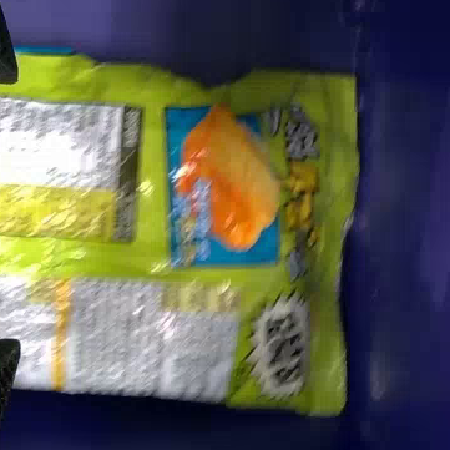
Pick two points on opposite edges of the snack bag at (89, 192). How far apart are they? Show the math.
Physical span ≈ 14.6 cm
Endpoints: (83, 393), (94, 60)
Span in pixels = √((94 - 83)² + (393 - 60)²) = 333 px
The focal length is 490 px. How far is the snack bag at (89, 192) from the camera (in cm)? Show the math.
Distance = focal length · physical span / span in pixels = 490 · 14.6 / 333 = 21.5 cm
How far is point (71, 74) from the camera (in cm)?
21.0
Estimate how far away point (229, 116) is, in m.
0.215
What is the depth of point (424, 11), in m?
0.209
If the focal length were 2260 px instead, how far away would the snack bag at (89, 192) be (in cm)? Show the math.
Distance = focal length · physical span / span in pixels = 2260 · 14.6 / 333 = 99.1 cm
